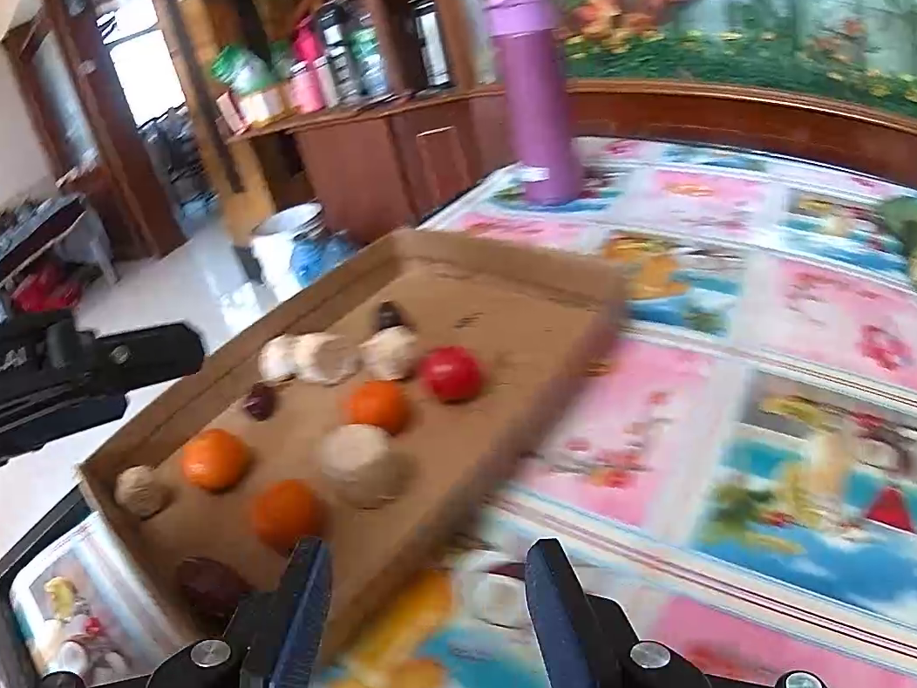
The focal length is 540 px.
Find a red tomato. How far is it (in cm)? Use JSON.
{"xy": [450, 373], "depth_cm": 27.9}
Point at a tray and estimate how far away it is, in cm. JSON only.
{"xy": [537, 315], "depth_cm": 34.0}
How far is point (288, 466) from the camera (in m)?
0.286
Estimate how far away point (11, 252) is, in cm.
252.7
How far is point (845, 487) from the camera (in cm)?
19.1
